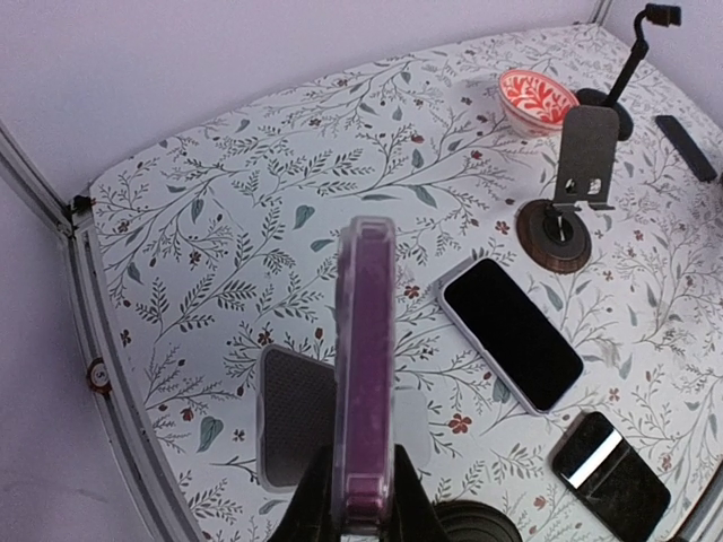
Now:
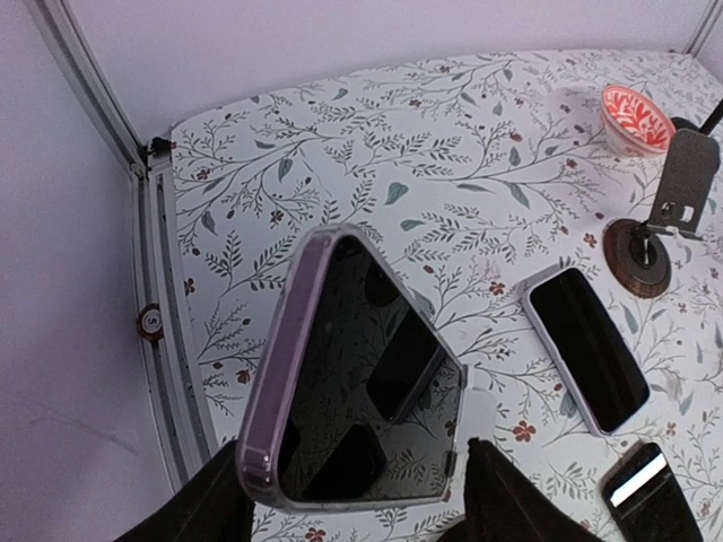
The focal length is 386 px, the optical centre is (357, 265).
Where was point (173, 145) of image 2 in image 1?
[93, 201]
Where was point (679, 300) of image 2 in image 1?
[604, 269]
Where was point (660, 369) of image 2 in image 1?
[592, 340]
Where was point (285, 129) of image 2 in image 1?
[193, 169]
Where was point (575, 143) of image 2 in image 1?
[479, 134]
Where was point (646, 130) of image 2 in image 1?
[551, 108]
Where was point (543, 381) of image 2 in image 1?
[471, 372]
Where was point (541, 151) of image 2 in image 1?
[444, 149]
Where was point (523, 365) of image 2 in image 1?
[448, 361]
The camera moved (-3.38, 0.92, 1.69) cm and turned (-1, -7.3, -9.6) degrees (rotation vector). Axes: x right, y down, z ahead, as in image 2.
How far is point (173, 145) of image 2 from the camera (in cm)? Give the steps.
In image 1: (93, 201)
Lens distortion: too large to triangulate
Estimated depth ≈ 41.1 cm
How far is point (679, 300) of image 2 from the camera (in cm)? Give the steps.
In image 1: (604, 269)
Lens distortion: too large to triangulate
Estimated depth ≈ 31.5 cm
